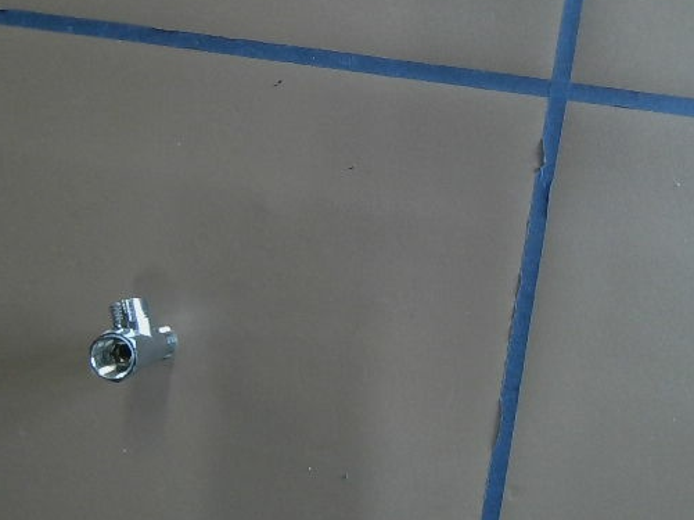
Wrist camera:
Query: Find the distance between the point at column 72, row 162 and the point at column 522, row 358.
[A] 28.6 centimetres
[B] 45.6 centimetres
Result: A
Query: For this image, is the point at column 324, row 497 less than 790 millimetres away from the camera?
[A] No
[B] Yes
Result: B
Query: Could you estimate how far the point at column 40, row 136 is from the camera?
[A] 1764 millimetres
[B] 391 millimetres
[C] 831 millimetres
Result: B
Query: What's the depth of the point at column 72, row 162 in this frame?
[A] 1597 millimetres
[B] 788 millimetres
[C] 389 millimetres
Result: C
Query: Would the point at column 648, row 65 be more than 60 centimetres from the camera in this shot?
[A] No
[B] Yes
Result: A
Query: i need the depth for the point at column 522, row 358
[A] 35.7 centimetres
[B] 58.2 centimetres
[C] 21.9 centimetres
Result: A
